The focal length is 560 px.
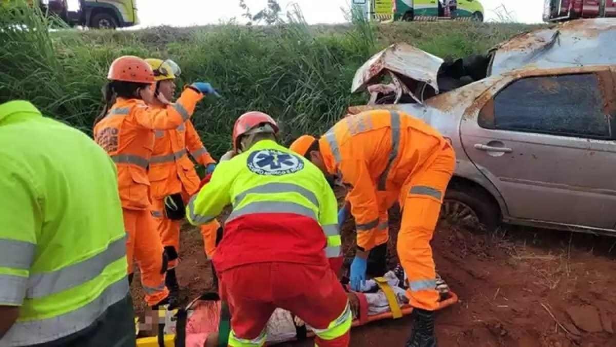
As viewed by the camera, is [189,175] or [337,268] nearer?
[337,268]

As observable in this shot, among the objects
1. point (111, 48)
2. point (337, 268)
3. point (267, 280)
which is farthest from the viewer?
point (111, 48)

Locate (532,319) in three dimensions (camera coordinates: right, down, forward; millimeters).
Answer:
(1413, 917, 3553)

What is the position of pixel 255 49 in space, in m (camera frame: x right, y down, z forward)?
(-0.75, -1.76, 8.05)

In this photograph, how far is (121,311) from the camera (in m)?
1.68

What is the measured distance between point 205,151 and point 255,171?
257 cm

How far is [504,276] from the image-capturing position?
13.3ft

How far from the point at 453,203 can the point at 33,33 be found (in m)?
5.85

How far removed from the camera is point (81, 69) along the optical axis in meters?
7.39

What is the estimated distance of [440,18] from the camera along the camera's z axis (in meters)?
18.2

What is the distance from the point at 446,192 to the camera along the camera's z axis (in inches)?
174

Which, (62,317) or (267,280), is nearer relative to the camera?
(62,317)

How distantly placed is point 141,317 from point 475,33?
30.7 ft

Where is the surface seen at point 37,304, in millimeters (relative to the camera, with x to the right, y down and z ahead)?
(-691, 333, 1441)

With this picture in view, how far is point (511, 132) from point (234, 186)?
248 centimetres

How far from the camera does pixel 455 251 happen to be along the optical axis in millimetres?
4344

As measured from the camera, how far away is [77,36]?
28.8ft

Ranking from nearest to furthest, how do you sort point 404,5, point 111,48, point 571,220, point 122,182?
point 122,182 < point 571,220 < point 111,48 < point 404,5

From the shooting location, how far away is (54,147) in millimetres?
1456

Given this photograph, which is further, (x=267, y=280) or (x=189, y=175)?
(x=189, y=175)

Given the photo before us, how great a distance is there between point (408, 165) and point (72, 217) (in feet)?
7.29

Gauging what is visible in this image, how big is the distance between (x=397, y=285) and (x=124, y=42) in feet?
24.6

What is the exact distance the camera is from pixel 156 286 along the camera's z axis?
12.4 feet
